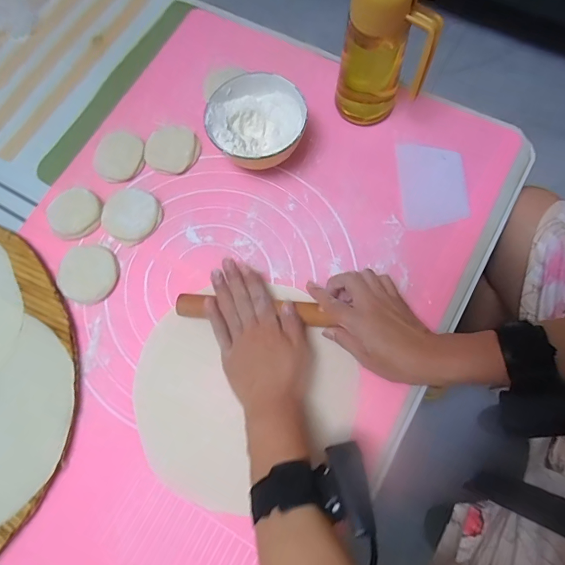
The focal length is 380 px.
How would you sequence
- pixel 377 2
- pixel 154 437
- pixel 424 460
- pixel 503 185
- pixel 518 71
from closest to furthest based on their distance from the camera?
pixel 377 2
pixel 154 437
pixel 503 185
pixel 424 460
pixel 518 71

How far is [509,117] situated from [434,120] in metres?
0.742

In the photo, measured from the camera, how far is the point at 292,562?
0.263 metres

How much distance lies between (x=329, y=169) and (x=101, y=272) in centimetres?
30.9

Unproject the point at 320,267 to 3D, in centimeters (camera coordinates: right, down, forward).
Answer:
(4.5, -1.7, 45.4)

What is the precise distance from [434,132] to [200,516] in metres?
0.523

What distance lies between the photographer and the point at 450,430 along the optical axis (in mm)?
891

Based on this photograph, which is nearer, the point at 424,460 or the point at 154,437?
the point at 154,437

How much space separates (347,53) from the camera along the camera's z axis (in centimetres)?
46.7

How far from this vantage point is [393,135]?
494mm

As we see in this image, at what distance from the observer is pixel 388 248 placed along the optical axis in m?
0.459

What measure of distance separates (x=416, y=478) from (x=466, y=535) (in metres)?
0.497

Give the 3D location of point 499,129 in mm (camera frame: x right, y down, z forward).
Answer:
(275, -194, 486)

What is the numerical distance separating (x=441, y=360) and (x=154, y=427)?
30.5 centimetres

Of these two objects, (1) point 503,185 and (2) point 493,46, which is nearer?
(1) point 503,185

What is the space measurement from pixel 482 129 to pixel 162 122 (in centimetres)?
42.1

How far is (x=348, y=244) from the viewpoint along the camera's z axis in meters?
0.462

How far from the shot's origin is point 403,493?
2.845 feet

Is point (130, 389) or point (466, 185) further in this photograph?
point (466, 185)

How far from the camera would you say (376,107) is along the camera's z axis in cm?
49.4

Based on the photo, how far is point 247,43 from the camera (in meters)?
0.539

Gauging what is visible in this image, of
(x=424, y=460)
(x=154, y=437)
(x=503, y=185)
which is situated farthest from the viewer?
(x=424, y=460)

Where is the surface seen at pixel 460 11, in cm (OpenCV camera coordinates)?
(47.2, -72.0, 101.7)
